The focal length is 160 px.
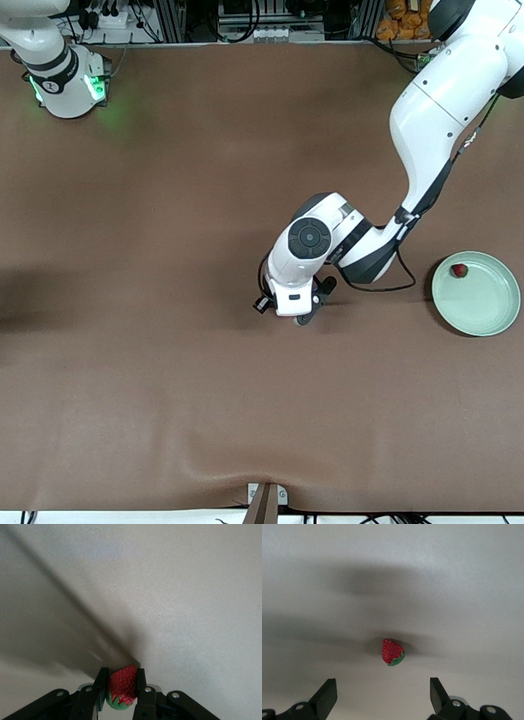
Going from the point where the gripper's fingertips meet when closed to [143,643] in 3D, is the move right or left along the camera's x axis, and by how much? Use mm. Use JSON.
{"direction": "right", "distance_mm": 20}

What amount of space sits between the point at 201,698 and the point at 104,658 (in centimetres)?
11.8

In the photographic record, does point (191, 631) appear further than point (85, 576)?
Yes

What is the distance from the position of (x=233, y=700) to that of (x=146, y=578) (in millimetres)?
172

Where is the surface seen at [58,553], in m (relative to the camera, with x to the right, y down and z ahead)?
(-0.055, -0.053, 0.117)

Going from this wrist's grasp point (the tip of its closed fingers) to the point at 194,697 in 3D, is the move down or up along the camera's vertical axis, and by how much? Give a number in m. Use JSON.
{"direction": "down", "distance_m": 0.019}

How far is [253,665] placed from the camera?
0.555 ft

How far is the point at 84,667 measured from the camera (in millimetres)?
146

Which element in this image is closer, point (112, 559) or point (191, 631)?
point (112, 559)

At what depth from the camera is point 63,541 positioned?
4.54 inches

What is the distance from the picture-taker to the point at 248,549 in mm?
132

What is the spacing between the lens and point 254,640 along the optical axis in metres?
0.16

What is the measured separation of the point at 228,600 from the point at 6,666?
0.678ft

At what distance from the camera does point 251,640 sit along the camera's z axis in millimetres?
159

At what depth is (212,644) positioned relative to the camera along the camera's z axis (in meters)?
0.16

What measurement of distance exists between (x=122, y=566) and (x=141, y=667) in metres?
0.09

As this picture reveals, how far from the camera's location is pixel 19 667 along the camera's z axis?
0.458 feet

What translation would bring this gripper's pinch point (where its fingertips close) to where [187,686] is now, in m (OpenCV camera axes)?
(0.070, 0.005, 0.003)

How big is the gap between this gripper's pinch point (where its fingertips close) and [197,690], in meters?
0.08

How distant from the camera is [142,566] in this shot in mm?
126

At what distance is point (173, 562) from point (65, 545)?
0.08 m

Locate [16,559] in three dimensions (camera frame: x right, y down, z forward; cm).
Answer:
(-8.5, -4.8, 11.5)

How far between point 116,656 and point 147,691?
0.04m

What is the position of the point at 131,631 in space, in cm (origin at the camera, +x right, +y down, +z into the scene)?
(0.0, 0.7, 14.2)
